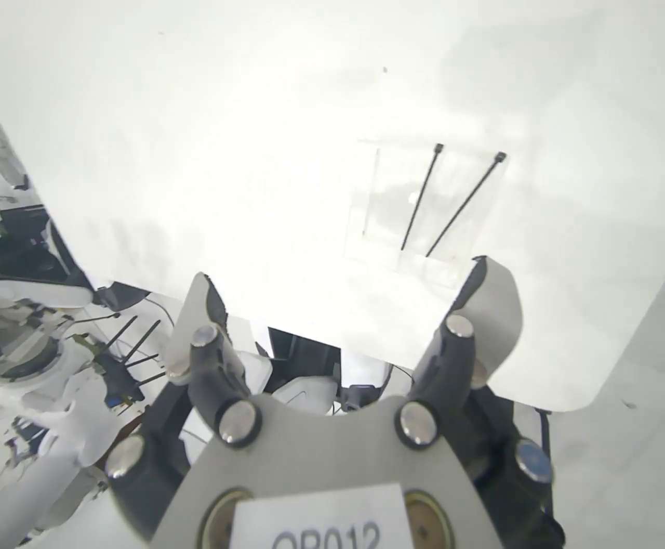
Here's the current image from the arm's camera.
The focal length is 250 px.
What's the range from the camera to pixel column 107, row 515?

34.8 centimeters

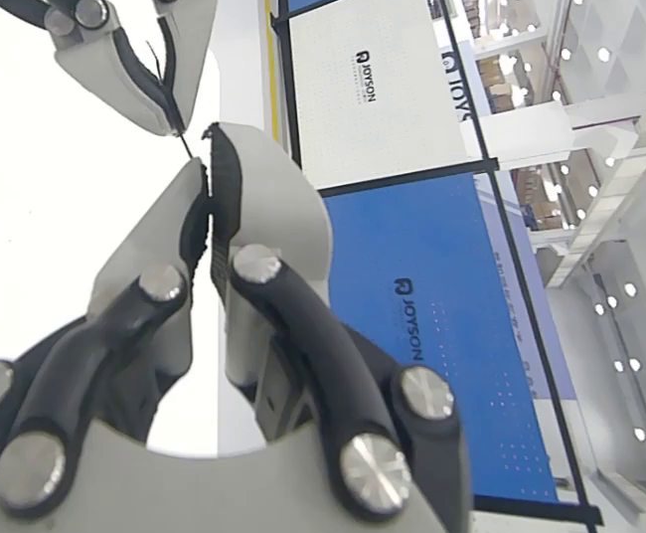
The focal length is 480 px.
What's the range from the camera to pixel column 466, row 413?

227.7 centimeters

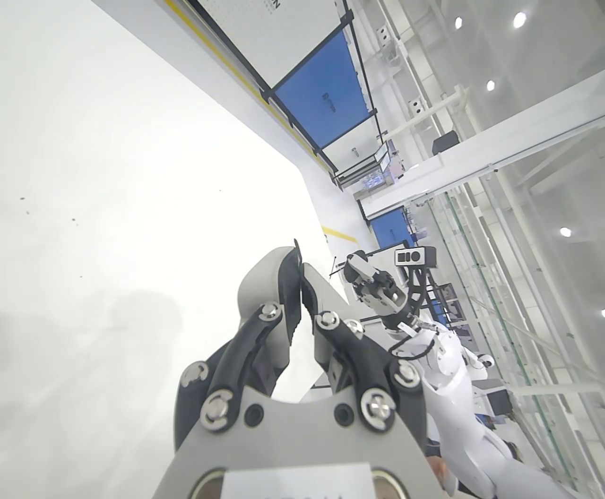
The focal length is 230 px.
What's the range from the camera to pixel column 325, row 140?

297.2 centimeters

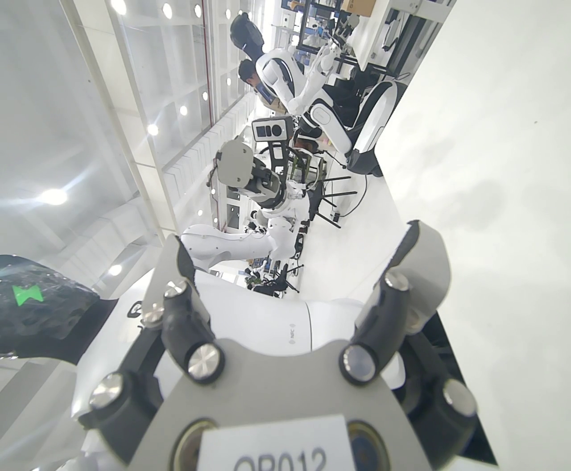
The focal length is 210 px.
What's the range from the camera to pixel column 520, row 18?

23.0 centimeters

